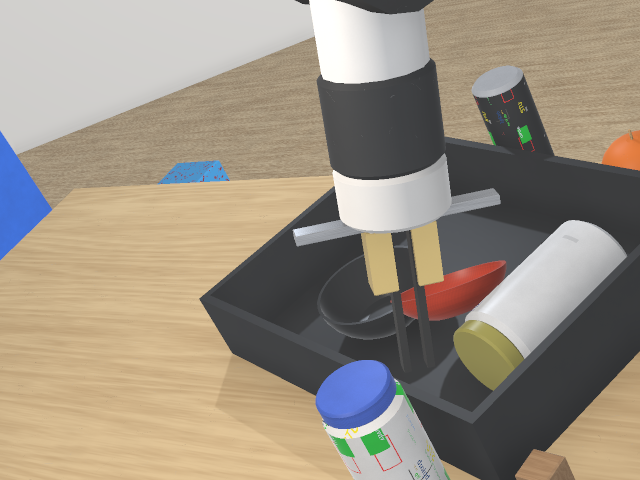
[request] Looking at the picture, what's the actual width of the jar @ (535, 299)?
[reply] 5.8 centimetres
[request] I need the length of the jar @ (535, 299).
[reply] 16.1 centimetres
